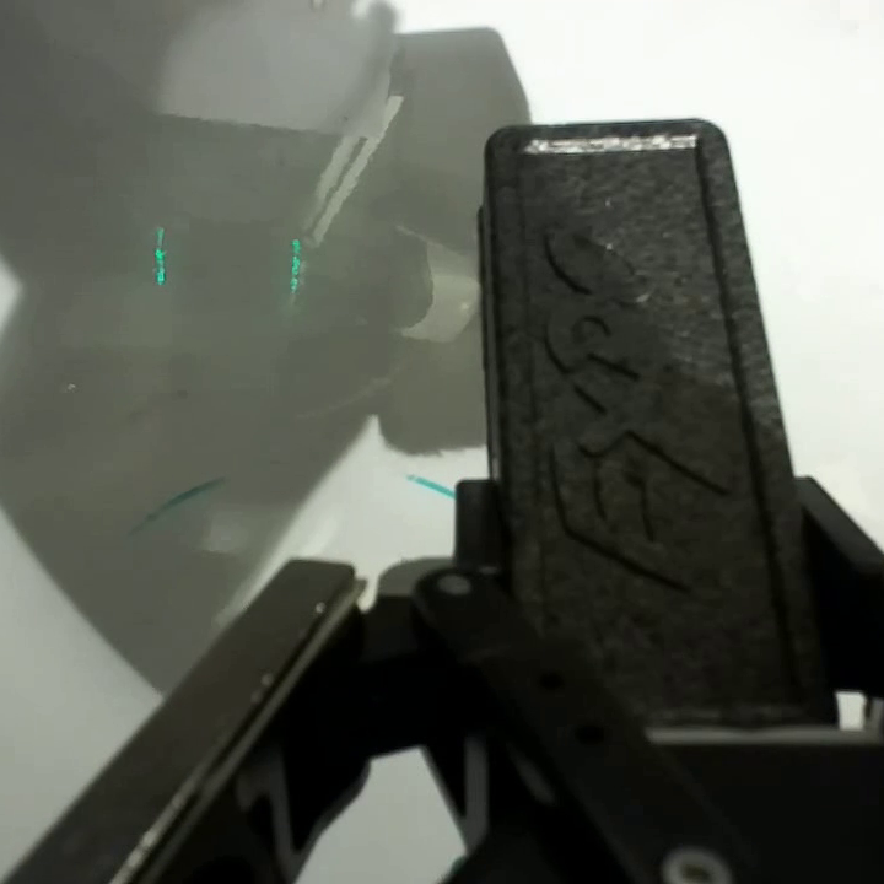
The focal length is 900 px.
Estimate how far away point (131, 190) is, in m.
0.28
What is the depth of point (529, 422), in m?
0.15
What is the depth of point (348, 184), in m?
0.29
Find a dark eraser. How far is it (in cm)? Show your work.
Pixel: (641, 462)
Edges: (491, 455), (777, 406)
Span in the image = sqrt((777 - 491)**2 + (455 - 406)**2) = 290 px
Actual span ~ 4.8 cm
Distance = focal length * actual span / span in the image = 900 * 4.8 / 290 = 14.9 cm
